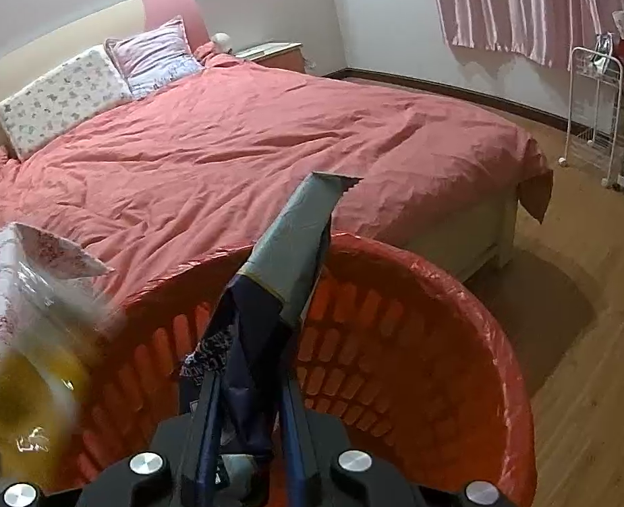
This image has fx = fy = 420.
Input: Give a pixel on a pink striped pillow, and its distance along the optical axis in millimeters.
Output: 153,57, 1977 millimetres
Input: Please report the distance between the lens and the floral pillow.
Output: Roughly 1727 millimetres from the viewpoint.
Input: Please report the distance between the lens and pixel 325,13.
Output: Approximately 2745 millimetres.
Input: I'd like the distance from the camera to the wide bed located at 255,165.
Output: 1004 millimetres from the camera.
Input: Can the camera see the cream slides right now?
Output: no
